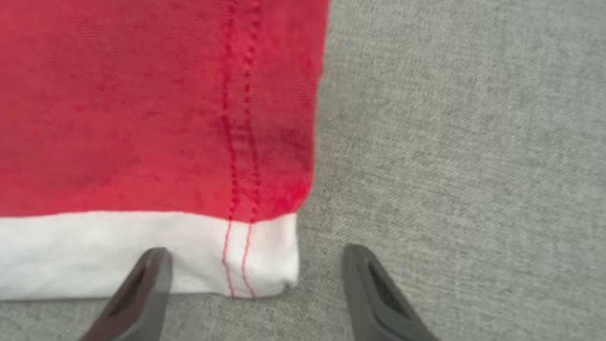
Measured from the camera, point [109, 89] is 7.9 cm away.
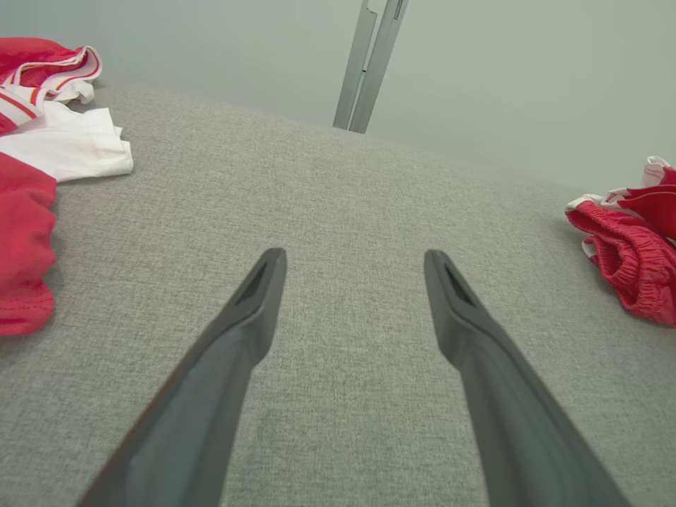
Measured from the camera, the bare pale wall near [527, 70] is 68.1 cm away.
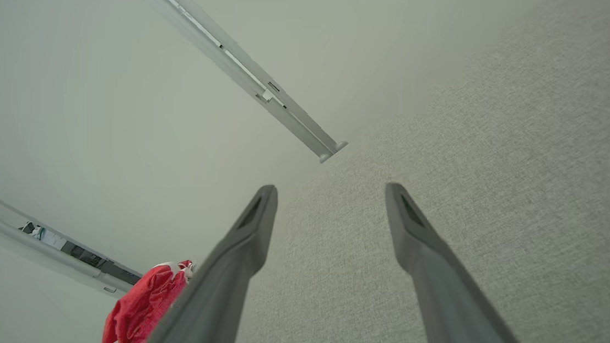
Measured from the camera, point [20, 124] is 82.9 cm away.
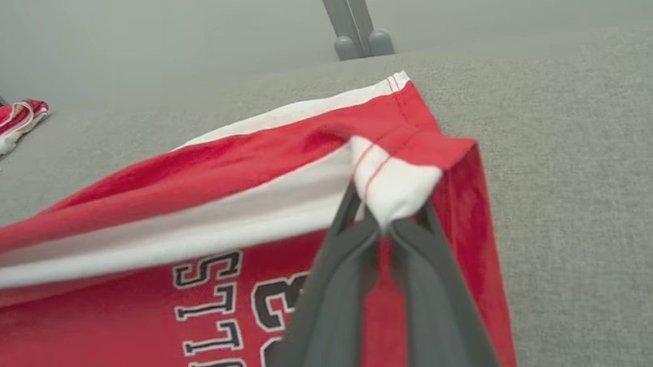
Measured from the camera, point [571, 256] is 17.4 cm away.
